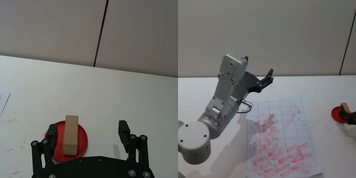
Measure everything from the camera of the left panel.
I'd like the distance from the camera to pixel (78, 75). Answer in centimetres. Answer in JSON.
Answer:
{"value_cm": 33.6}
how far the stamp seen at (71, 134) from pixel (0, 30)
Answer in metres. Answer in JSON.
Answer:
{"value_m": 0.295}
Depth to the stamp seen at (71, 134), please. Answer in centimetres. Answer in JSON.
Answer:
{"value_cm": 19.4}
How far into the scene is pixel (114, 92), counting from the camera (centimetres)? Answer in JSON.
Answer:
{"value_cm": 31.6}
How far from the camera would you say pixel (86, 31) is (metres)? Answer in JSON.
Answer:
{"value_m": 0.314}
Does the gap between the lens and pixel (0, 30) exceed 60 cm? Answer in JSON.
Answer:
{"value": false}
